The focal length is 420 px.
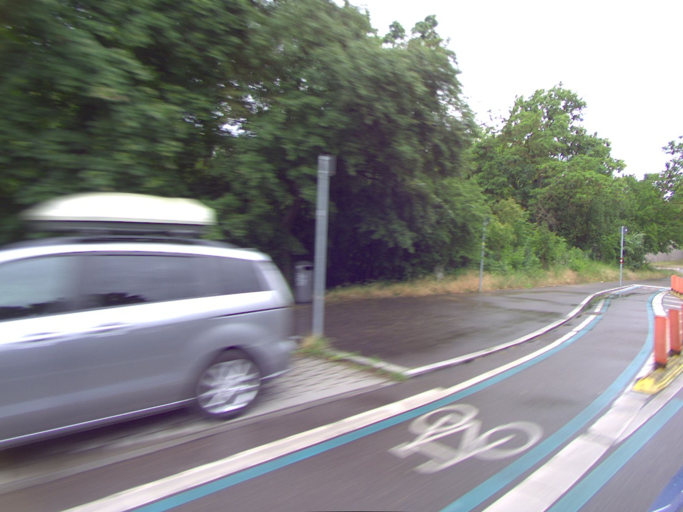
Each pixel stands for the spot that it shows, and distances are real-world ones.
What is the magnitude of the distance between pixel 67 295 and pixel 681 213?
3814 cm

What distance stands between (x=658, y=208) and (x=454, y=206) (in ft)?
90.2

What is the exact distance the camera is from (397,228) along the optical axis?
11.3 metres

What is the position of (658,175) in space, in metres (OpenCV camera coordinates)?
(24.51, -5.98, 31.65)

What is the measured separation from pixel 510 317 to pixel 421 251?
21.0 feet

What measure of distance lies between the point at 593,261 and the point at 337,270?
16771mm

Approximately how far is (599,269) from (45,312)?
85.8 ft

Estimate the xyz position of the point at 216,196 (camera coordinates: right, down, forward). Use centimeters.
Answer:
(-312, -145, 1072)

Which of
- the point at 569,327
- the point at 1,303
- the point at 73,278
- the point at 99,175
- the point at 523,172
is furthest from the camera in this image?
the point at 523,172

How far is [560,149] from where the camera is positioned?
96.3ft

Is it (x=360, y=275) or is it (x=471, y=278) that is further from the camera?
(x=360, y=275)

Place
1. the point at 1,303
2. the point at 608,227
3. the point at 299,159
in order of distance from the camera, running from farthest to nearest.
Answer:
the point at 608,227 > the point at 299,159 > the point at 1,303

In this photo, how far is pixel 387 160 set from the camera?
10.0 meters

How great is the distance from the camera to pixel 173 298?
12.2ft

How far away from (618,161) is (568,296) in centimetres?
2472

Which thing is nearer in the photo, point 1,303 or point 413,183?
point 1,303

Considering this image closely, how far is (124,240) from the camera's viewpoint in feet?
12.4

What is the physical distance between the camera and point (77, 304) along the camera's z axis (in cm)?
328

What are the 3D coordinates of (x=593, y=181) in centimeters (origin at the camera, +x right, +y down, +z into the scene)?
(1577, -452, 2583)

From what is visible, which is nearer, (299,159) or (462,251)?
(299,159)

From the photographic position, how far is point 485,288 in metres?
15.8

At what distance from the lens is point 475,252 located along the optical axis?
48.8 ft

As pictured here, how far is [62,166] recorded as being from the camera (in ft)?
23.5
